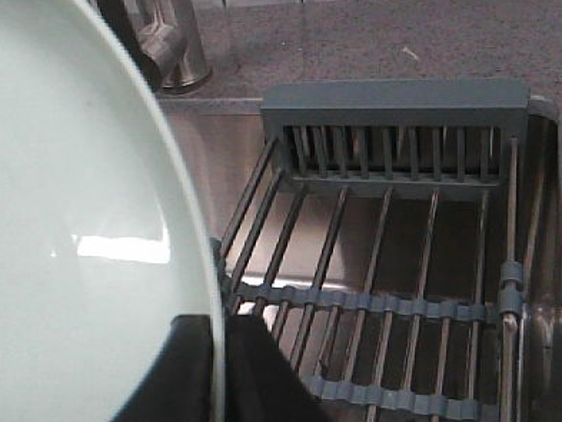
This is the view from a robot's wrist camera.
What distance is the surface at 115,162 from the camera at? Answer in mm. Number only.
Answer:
139
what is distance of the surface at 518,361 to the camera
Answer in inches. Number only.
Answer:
14.5
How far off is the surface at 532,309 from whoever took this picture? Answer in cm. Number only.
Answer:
39.3
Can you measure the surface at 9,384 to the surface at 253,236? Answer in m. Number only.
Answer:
0.369
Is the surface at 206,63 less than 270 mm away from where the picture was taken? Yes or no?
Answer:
no
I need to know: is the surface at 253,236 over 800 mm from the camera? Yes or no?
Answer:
no
